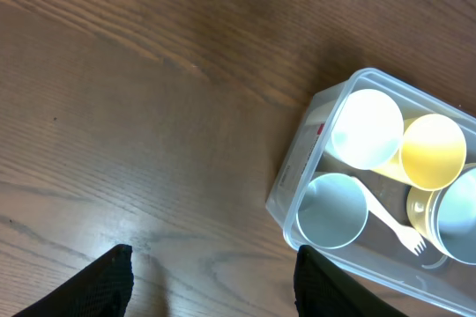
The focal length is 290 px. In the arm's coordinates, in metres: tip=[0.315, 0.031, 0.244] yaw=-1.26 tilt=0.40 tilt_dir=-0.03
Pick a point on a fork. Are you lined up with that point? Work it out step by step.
Fork: at (410, 237)
Where the gripper would land: (178, 169)
Error right in the image ≈ 0.313 m
Error up in the image ≈ -0.094 m
Image right, in the arm's axes = (cos(yaw), sin(yaw)) = (cos(-1.26), sin(-1.26)) = (0.306, -0.952)
Image up, in the arm's axes = (-sin(yaw), cos(yaw)) = (0.952, 0.306)
Move = error right * image right + error up * image up = 0.313 * (0.306, -0.952) + (-0.094) * (0.952, 0.306) = (0.006, -0.327) m
New position = tip + move = (0.315, 0.031) + (0.006, -0.327) = (0.321, -0.296) m
Length of the move = sqrt(0.006^2 + (-0.327)^2) = 0.327 m
Lined up (within 0.02 m)? 0.327 >= 0.02, so no
